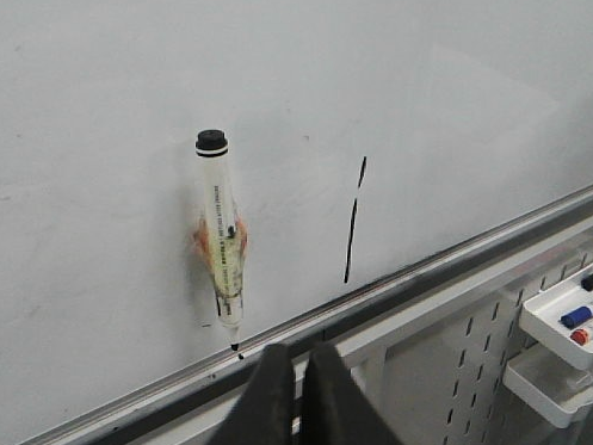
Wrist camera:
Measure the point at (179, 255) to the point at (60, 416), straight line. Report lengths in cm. 10.1cm
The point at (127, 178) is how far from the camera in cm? 27.8cm
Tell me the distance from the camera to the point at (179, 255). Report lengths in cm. 31.3cm
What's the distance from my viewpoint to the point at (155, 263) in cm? 30.6cm
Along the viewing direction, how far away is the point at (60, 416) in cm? 30.6cm
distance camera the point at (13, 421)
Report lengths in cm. 29.0cm
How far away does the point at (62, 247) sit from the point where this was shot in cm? 27.4cm
